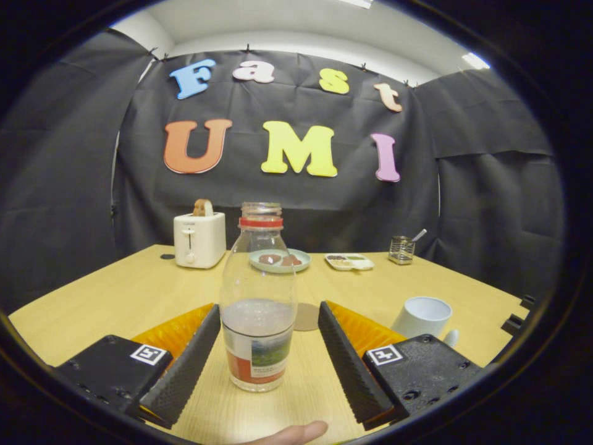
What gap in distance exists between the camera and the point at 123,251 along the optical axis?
2.258 feet

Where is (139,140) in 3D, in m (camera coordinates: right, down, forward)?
(-0.702, -0.454, 0.651)

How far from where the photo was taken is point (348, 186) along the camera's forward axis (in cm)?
89.2

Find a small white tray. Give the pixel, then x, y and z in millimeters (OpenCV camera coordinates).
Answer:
(349, 261), at (176, 143, 632)

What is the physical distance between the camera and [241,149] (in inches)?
31.00

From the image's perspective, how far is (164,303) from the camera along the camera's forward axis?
0.922 feet

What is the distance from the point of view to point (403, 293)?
1.342 ft

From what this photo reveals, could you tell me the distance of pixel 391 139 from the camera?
94.6cm

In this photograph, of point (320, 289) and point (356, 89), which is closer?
point (320, 289)

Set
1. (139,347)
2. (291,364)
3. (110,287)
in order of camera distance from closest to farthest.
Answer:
(139,347) < (291,364) < (110,287)

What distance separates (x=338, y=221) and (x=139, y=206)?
0.90 metres

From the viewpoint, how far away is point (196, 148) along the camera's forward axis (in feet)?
2.44

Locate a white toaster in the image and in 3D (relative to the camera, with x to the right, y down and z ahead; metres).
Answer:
[200, 240], at (-0.253, 0.054, 0.491)

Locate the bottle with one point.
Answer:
(257, 308)

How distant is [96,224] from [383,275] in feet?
3.70

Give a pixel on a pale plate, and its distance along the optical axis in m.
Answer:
(277,266), 0.124 m

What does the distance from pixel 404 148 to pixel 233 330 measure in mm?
1230

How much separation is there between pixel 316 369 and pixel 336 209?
29.89 inches

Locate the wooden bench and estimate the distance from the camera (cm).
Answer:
[128, 297], 26.5 cm

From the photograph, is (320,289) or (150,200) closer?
(320,289)

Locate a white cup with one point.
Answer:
[423, 316]

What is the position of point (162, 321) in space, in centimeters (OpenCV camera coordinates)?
(-20.4, 17.9, 22.8)

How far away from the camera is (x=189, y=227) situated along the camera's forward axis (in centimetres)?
48.2
